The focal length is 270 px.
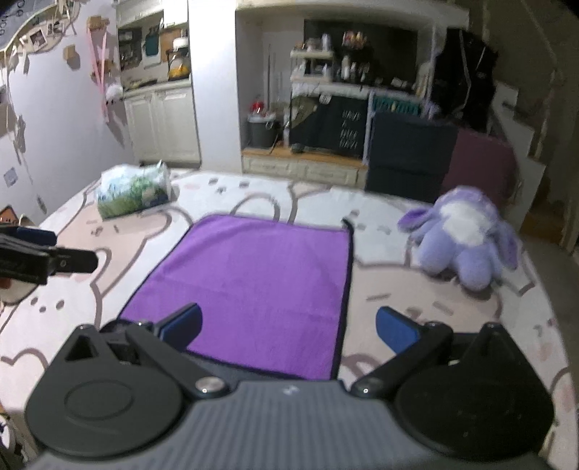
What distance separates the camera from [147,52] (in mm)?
2207

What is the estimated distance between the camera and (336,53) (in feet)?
5.47

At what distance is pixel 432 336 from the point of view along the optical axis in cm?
7.6

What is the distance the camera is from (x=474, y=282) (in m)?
0.33

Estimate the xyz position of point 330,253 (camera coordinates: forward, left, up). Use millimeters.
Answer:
(430, -65, -14)

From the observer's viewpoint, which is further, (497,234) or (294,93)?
(294,93)

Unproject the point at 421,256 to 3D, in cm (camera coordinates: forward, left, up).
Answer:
(38.8, -20.7, -1.8)

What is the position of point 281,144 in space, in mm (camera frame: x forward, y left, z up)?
(2291, 77, 904)

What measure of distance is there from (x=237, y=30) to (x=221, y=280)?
2114 millimetres

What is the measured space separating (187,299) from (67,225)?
46.3 cm

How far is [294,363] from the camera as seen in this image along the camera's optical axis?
0.934ft

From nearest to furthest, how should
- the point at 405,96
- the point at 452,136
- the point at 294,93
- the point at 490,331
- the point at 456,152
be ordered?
1. the point at 490,331
2. the point at 452,136
3. the point at 456,152
4. the point at 405,96
5. the point at 294,93

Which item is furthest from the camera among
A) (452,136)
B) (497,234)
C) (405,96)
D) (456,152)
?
(405,96)

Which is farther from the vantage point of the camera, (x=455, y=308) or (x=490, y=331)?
(x=455, y=308)

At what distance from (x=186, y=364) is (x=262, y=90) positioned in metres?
2.64

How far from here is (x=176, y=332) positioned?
103 mm

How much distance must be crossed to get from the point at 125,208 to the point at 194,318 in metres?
0.52

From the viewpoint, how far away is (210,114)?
207.6 cm

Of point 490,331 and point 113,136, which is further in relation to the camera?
point 113,136

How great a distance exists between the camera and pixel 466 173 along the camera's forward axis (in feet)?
4.96

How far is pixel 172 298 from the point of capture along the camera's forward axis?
0.35m

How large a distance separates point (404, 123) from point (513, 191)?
1.55 m

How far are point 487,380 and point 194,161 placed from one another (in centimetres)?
275.2
